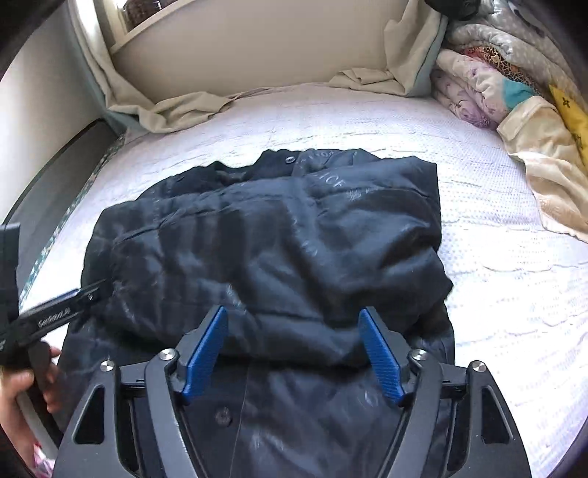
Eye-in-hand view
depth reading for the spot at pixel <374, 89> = 0.525 metres
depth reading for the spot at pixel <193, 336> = 0.088 metres
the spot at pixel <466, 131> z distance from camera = 0.353 metres
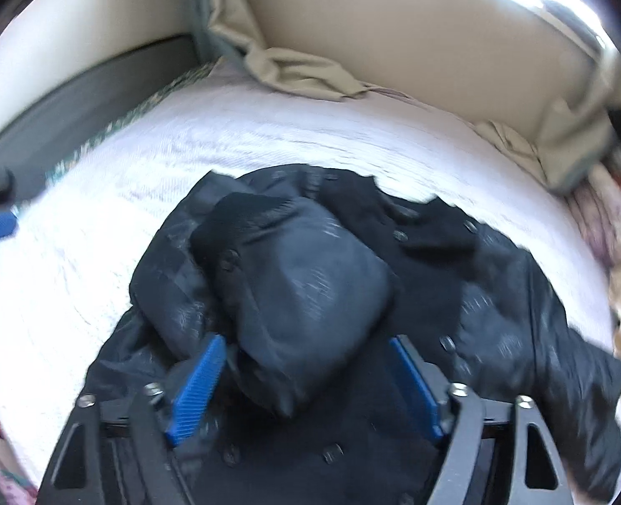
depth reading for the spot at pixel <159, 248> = 0.219 metres
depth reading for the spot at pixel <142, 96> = 0.639 metres
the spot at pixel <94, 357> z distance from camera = 0.190 metres
